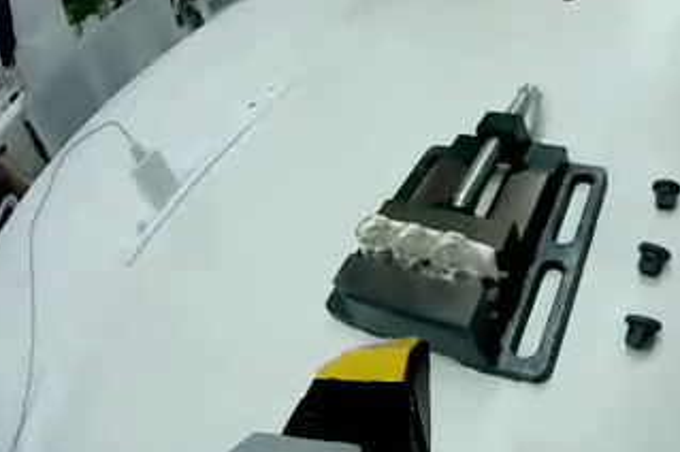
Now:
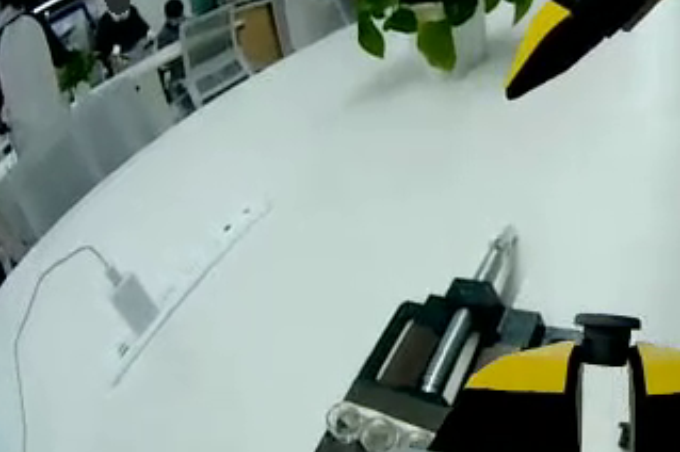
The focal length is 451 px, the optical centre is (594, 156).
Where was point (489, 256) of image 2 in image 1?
[518, 98]
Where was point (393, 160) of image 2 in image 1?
[419, 38]
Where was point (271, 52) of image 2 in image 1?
out of view
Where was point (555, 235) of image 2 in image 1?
[577, 96]
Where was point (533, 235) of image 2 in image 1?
[556, 93]
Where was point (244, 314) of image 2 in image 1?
[268, 174]
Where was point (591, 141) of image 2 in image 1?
[612, 24]
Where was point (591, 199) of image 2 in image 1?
[612, 68]
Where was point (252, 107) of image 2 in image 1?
[272, 7]
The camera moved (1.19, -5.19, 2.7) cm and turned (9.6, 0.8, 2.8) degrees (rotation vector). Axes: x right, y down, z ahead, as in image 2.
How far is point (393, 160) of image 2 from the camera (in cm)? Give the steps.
Same point in image 1: (419, 38)
Lens distortion: too large to triangulate
Estimated depth ≈ 49.7 cm
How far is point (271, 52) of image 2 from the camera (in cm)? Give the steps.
Same point in image 1: out of view, so can't triangulate
Estimated depth ≈ 382.7 cm
